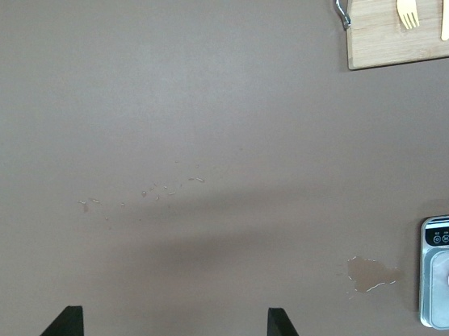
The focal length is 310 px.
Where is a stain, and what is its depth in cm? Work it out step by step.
Location: (370, 274)
Edge pixels: (348, 274), (400, 274)
Apparent span = 400 − 348 = 52 px
True span ≈ 9.4 cm
Depth = focal length × true span ÷ apparent span = 310 × 9.4 ÷ 52 = 56.0 cm
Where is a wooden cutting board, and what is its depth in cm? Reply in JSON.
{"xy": [379, 40], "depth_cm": 47.2}
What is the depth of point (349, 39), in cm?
47.4
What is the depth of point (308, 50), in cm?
48.0
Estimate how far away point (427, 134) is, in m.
0.504
